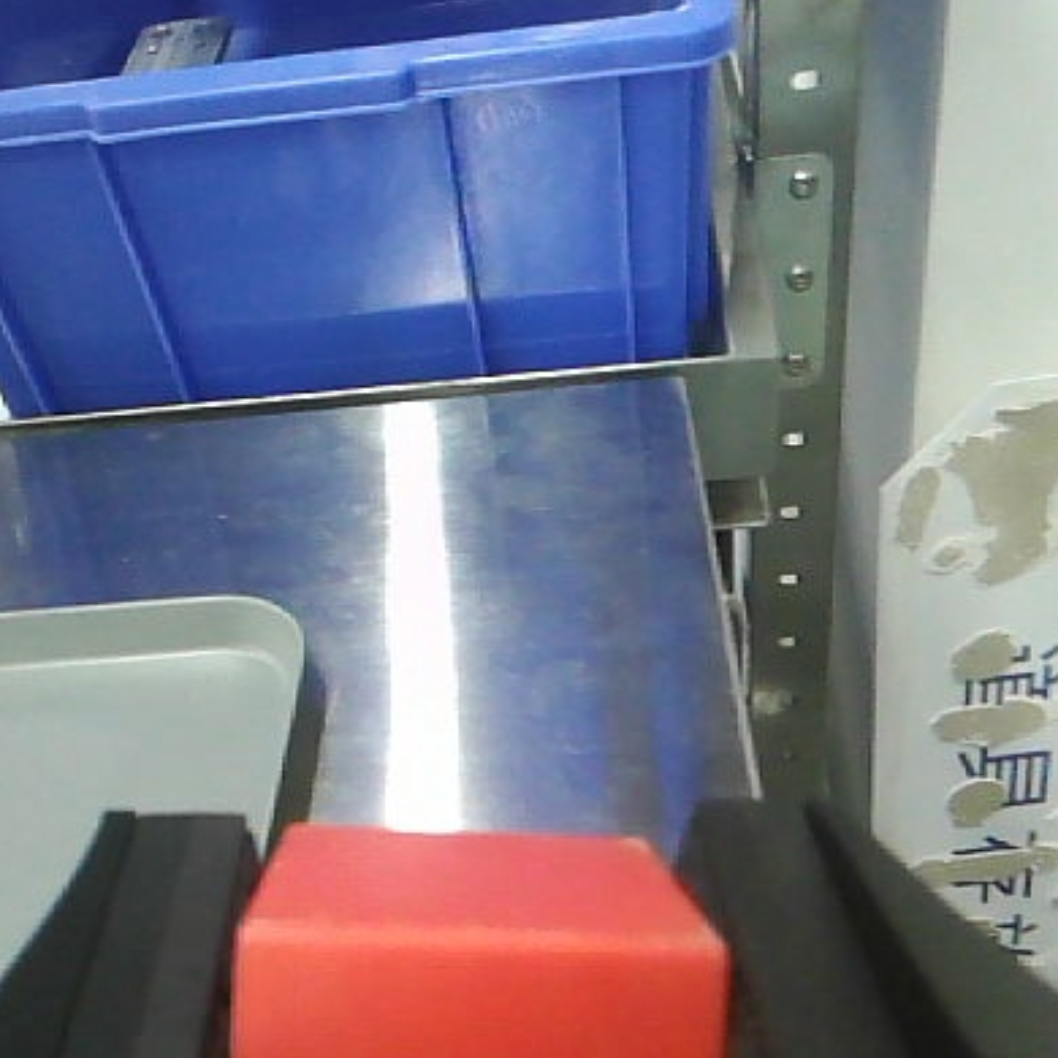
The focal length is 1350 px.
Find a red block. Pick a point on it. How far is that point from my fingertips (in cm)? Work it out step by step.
Where the fingertips would meet: pixel (469, 871), depth ≈ 12.0 cm
Red block: pixel (481, 1015), depth ≈ 8.3 cm
Forward = object depth − fingertip depth = 8.3 − 12.0 = -3.7 cm
Right of the fingertips ≈ 0.1 cm
Down from the fingertips ≈ -0.1 cm
Distance = √(forward² + right² + down²) = √((-3.7)² + 0.1² + (-0.1)²) = 3.7 cm
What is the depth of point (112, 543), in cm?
51.4
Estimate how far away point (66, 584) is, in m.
0.50
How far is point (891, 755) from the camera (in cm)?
92.6
